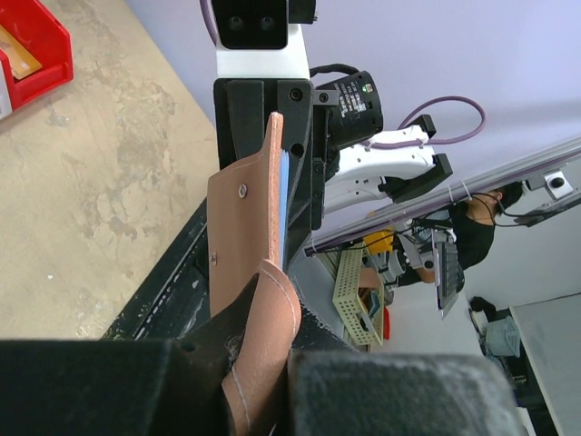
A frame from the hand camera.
[request] Can you see whether the surface at [403, 300] or the surface at [533, 254] is farther from the camera?
[reply] the surface at [403, 300]
[request] So how far away from us is the surface at [562, 367] in this picture, in centimeters? No need to be exact. Don't use digits.
[reply] two hundred sixty centimetres
[request] Depth to the surface at [308, 181], please. Give it in centimeters. No need to be exact. Don't use digits.
[reply] twenty-two centimetres
[request] Work out how far the surface at [403, 300] is from the surface at [151, 122]. Give it in centimeters. No need to be exact. Don't use digits.
[reply] three hundred forty-seven centimetres
[request] Of the surface at [267, 13] and the surface at [151, 122], is the latter farther from the camera? Reply YES or NO.
[reply] YES
